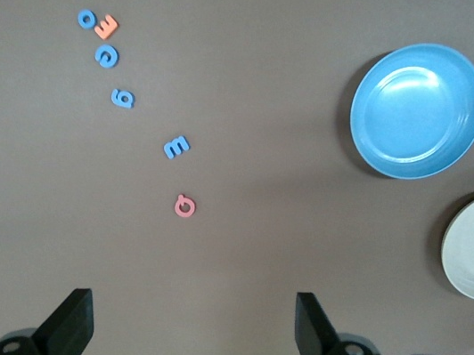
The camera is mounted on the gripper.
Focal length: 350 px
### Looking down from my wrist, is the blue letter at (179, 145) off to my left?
yep

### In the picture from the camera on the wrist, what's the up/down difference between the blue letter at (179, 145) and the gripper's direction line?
up 8.0 cm

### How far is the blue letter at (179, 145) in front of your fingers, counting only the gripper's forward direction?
about 39.0 cm

